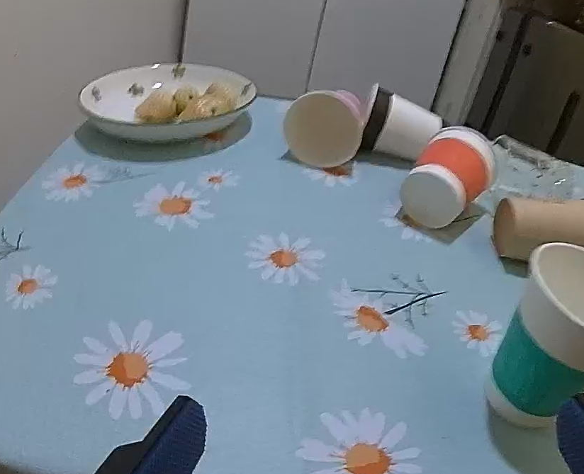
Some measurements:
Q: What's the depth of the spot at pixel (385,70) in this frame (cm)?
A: Roughly 157.3 cm from the viewpoint.
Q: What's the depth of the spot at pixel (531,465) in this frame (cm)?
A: Roughly 18.6 cm from the viewpoint.
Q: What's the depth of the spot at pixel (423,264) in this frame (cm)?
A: Roughly 32.1 cm from the viewpoint.
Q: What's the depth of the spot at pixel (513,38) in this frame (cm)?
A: Roughly 112.9 cm from the viewpoint.
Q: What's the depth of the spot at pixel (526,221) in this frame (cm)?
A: Roughly 31.2 cm from the viewpoint.
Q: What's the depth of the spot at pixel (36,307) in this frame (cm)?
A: Roughly 24.0 cm from the viewpoint.
